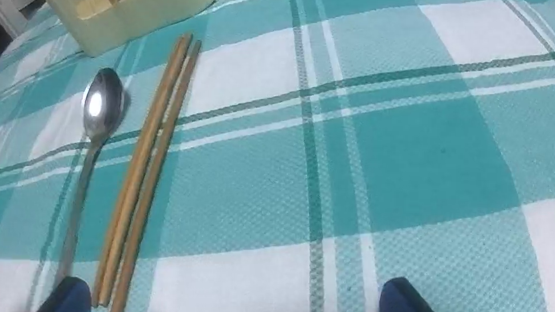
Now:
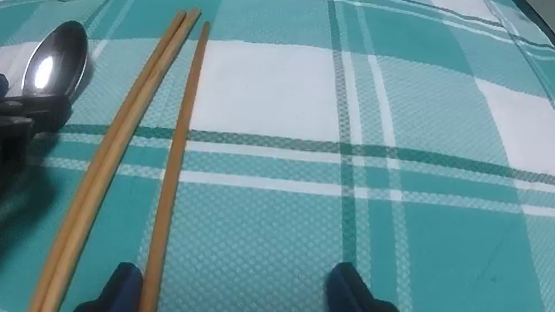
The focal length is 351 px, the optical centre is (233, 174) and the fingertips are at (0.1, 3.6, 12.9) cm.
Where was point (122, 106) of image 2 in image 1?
[148, 115]
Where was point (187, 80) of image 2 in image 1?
[186, 85]
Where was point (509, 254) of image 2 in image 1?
[461, 130]
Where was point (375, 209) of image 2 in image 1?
[328, 125]
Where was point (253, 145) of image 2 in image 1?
[237, 111]
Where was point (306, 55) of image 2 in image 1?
[272, 38]
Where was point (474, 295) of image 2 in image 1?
[424, 166]
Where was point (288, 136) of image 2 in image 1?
[261, 97]
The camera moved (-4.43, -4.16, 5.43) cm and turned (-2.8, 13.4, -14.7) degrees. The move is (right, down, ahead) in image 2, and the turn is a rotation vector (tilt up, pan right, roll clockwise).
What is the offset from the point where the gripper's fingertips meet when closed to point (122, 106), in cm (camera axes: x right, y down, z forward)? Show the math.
Same point in image 1: (148, 115)
Lens distortion: small
Corrected for the turn = (148, 115) rotated by (2.8, -13.4, 14.7) degrees = (76, 59)
Shift in y = 59 − 106 = -47 px
Pixels from centre = 59 − 174 = -115 px
Depth = (focal length × move down − pixels from centre × move ahead) ÷ shift = (351 × (-4.16) − (-115) × 5.43) ÷ (-47) = (-1460.16 − (-624.45)) ÷ (-47) = -835.71 ÷ (-47) = 17.8 cm
Right of the camera ≈ -5.9 cm
Down from the camera ≈ -3.6 cm
From the fingertips = (right, down, depth) − fingertips = (-5.9, -3.6, 17.8) − (0.1, 3.6, 12.9) = (-6.0, -7.2, 4.9) cm
If I closed now, would that point be between the fingertips? no
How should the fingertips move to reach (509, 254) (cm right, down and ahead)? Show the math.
Same point in image 1: (461, 130)
Lens distortion: too large to triangulate
Estimated depth ≈ 11.9 cm
Right of the camera ≈ 12.5 cm
Down from the camera ≈ 3.6 cm
From the fingertips = (right, down, depth) − fingertips = (12.5, 3.6, 11.9) − (0.1, 3.6, 12.9) = (12.4, 0.0, -1.0) cm
If I closed now, would that point be between the fingertips? no
